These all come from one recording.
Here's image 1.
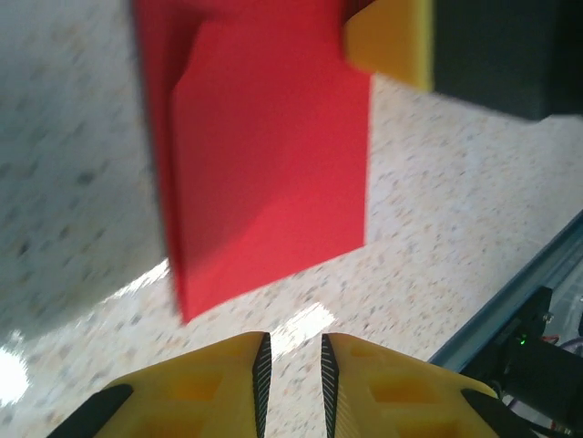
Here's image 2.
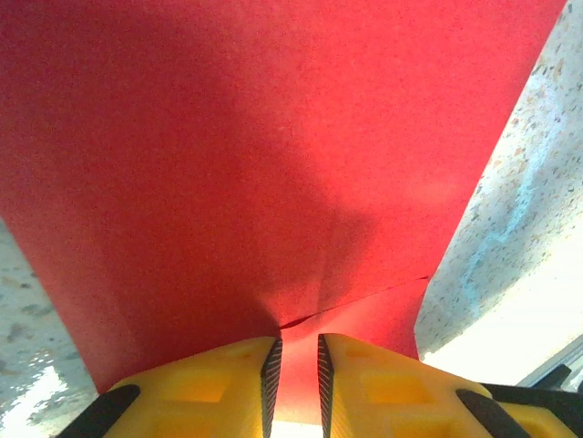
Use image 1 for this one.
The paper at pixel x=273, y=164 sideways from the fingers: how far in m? Left by 0.009 meters
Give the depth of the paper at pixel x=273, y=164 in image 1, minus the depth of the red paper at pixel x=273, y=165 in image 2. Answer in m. 0.066 meters
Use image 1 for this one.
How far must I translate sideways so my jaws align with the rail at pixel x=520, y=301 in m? Right by 0.230 meters
